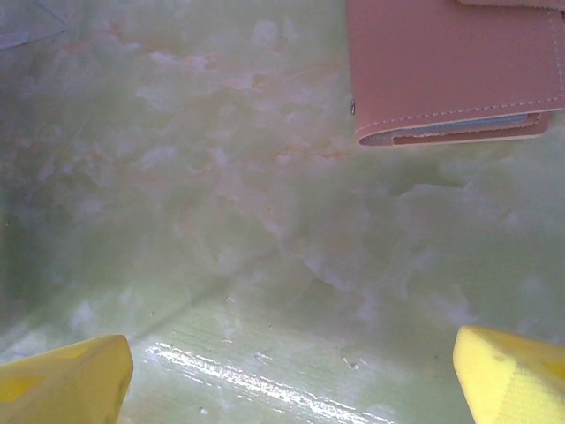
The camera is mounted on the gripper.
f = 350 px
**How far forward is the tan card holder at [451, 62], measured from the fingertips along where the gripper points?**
The approach depth from the fingertips to the tan card holder at [451, 62] is about 74 mm.

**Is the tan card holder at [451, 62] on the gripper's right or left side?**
The lateral correction needed for the tan card holder at [451, 62] is to the right.

